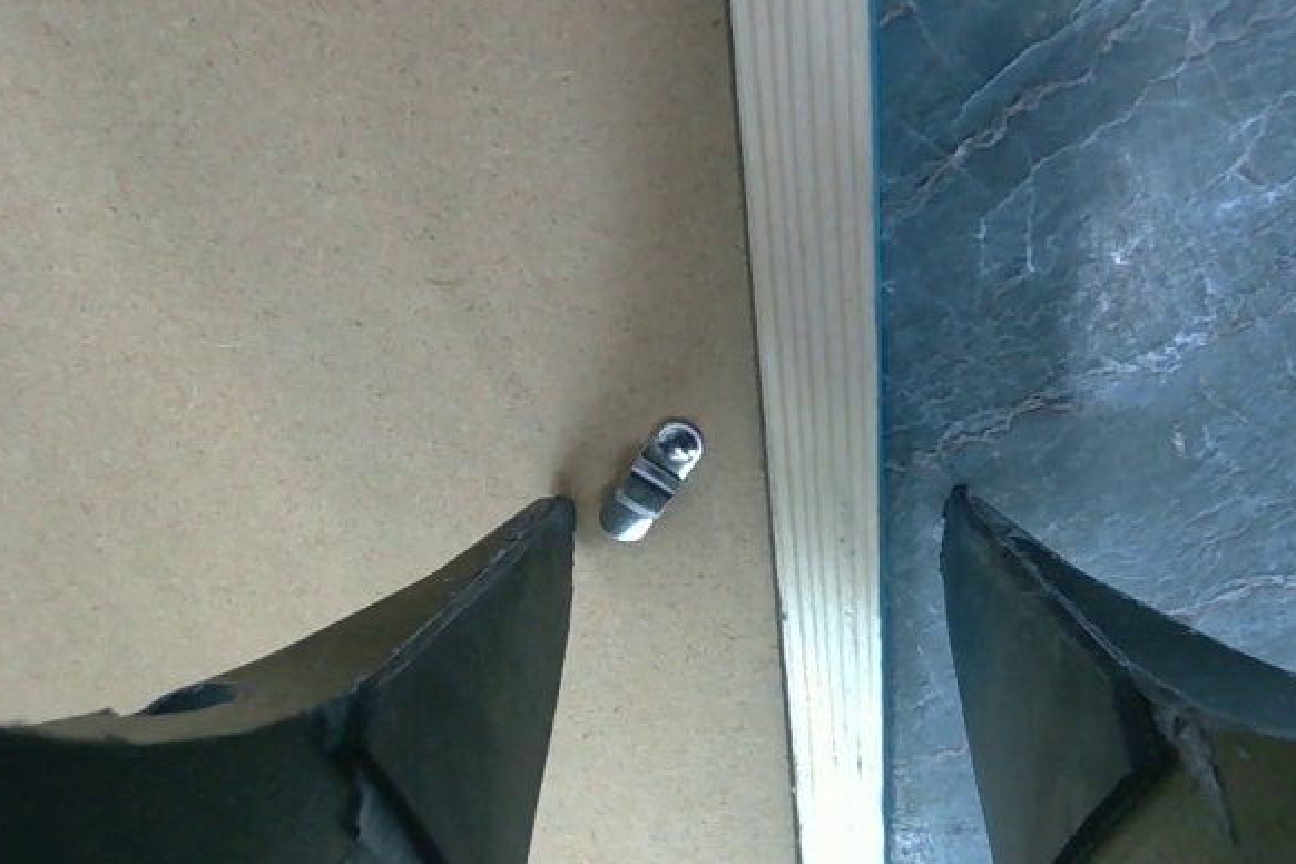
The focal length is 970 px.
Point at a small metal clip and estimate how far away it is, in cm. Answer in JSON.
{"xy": [671, 450], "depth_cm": 14.5}
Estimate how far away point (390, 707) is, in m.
0.075
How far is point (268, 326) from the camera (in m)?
0.144
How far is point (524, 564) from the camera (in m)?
0.115
